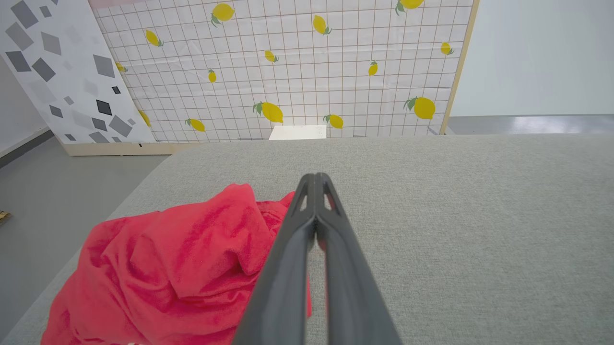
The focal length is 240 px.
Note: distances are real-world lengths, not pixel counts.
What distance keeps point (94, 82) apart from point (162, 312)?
46.16 inches

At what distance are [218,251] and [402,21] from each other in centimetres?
84.5

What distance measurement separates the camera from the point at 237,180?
1.166 feet

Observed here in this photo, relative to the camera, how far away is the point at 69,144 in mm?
1163

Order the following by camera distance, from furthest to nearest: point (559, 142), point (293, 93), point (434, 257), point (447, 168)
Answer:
point (293, 93)
point (559, 142)
point (447, 168)
point (434, 257)

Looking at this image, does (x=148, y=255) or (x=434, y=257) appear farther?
(x=434, y=257)

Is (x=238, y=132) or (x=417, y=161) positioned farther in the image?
(x=238, y=132)

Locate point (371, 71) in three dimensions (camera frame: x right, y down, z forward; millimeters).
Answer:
(236, -325, 831)

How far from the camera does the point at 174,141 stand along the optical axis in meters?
1.087

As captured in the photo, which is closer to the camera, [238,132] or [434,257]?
[434,257]

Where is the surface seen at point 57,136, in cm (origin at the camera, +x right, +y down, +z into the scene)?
(-125.7, -13.2, 112.7)

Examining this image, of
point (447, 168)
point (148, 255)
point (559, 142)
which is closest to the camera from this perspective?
point (148, 255)

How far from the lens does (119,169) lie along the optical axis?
109.6cm

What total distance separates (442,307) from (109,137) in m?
1.428

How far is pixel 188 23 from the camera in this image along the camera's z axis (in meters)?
0.780

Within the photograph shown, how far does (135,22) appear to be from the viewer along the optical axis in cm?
78.8

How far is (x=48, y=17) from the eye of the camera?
0.784 m

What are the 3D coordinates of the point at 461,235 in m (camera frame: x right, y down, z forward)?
(0.165, 0.077, 0.243)

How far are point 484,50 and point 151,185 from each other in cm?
121.3

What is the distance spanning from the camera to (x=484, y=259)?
22.0cm

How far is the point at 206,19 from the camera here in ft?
2.529

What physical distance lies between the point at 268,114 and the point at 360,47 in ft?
1.400

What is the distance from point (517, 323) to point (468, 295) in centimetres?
3.8
